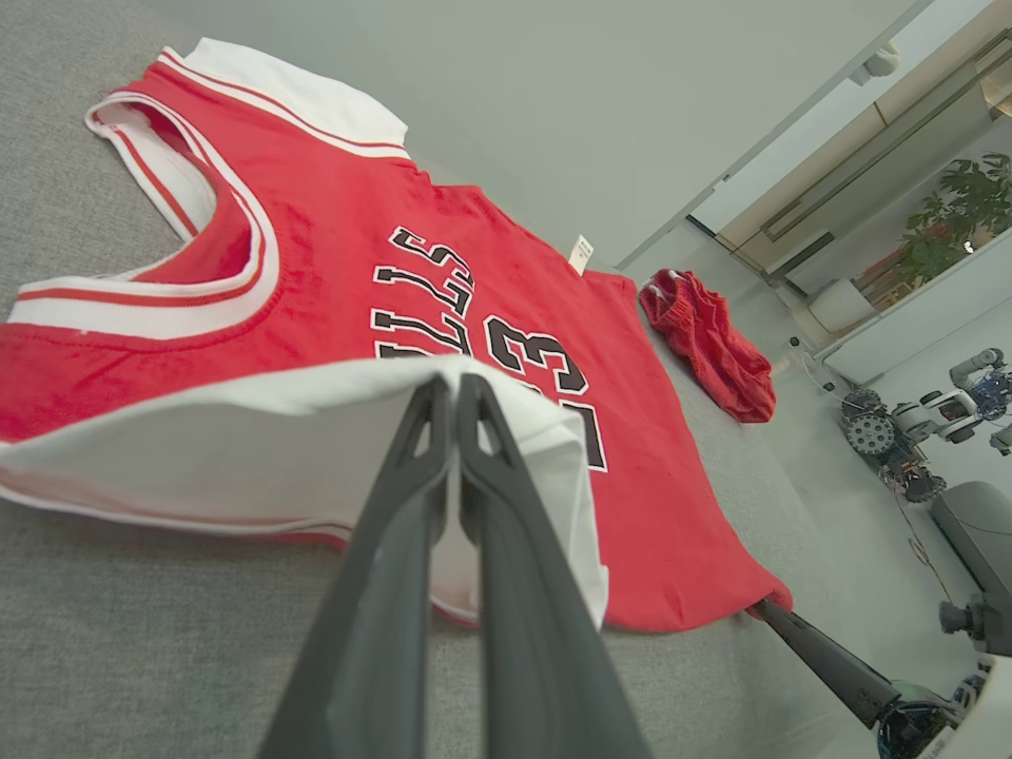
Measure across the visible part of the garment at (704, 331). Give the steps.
Real span ~ 18.0 cm
Opposite edges: (657, 274), (772, 414)
Span in the image = sqrt((772 - 657)**2 + (414 - 274)**2) = 181 px
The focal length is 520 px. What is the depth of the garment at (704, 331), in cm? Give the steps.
Depth = focal length * real span / span in the image = 520 * 18.0 / 181 = 51.7 cm
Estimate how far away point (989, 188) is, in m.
3.332
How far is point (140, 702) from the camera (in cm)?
13.1
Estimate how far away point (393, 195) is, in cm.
30.9
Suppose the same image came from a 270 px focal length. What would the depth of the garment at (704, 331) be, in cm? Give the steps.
Depth = focal length * real span / span in the image = 270 * 18.0 / 181 = 26.9 cm
